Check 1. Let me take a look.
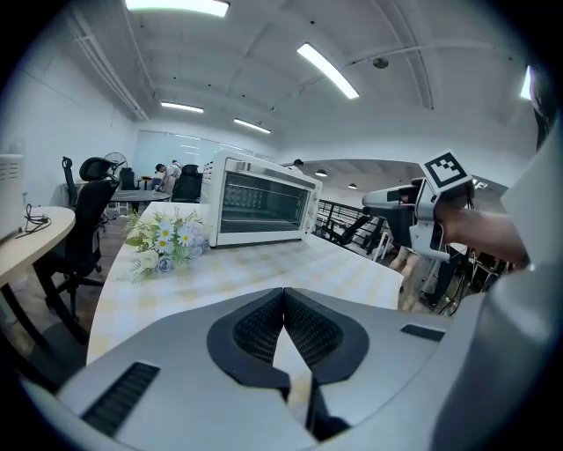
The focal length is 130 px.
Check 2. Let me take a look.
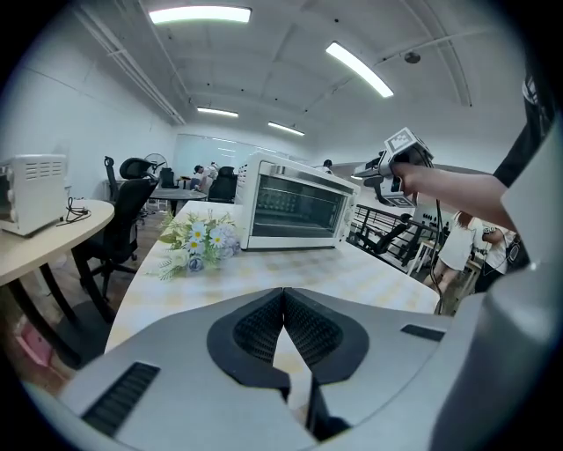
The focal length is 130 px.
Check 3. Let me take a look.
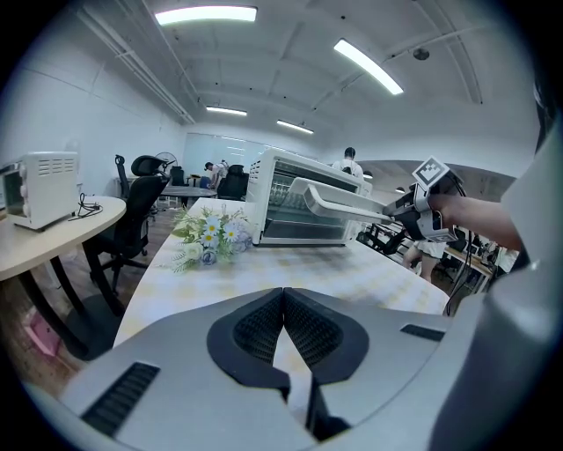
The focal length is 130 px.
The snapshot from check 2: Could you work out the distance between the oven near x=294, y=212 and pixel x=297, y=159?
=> 5.46m
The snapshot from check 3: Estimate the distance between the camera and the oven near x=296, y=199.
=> 0.38m
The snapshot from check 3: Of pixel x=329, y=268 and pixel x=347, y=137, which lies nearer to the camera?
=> pixel x=329, y=268
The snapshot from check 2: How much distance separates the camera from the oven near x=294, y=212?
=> 0.41m
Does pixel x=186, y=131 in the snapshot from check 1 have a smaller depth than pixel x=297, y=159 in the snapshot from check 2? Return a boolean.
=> true
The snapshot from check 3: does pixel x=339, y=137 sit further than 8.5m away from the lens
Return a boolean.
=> false
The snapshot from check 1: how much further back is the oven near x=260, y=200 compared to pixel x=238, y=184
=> 0.07m
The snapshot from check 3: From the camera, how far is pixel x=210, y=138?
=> 4.09m
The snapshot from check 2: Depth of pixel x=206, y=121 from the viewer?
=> 3.76m
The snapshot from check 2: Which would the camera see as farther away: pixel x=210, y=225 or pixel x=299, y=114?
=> pixel x=299, y=114
